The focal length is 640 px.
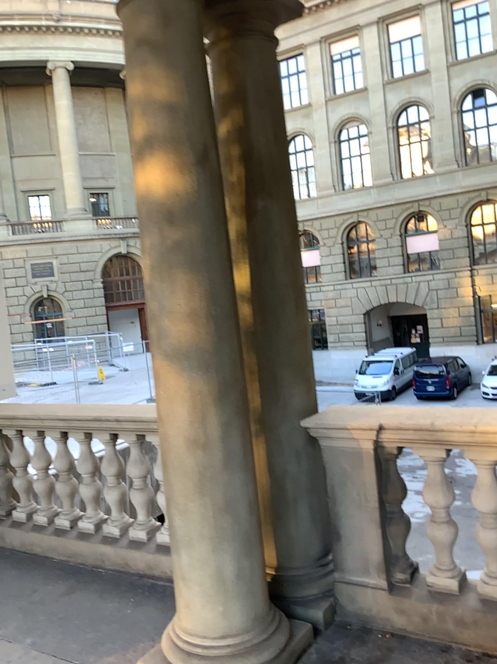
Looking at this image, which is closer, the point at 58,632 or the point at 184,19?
the point at 184,19

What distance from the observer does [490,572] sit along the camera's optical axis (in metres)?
2.83

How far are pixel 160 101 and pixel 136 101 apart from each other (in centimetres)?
11

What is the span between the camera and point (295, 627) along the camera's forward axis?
2.92 m

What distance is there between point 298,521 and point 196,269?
4.72 ft

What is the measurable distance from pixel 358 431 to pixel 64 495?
2309 millimetres

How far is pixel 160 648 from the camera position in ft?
9.23

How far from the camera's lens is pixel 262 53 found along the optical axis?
316cm

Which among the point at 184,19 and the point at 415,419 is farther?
the point at 415,419

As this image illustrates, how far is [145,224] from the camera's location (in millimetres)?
2656

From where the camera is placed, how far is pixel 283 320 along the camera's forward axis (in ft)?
10.5

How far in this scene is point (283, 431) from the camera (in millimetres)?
3218

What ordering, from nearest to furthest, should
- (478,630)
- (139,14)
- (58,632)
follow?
(139,14)
(478,630)
(58,632)

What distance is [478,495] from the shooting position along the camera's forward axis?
9.20 feet

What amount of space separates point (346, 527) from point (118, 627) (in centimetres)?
127

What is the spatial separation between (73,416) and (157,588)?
1200 mm

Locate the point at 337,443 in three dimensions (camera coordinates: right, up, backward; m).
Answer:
(0.42, -0.53, -3.06)

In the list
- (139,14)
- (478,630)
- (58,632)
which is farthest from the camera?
(58,632)

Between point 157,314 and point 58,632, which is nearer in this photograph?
point 157,314

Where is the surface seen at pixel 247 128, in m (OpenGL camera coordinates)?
(0.00, 1.02, -3.16)

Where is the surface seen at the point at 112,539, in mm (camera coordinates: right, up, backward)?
(-870, -1327, -4084)

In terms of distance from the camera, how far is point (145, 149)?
2617 millimetres

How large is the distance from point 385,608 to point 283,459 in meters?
0.83
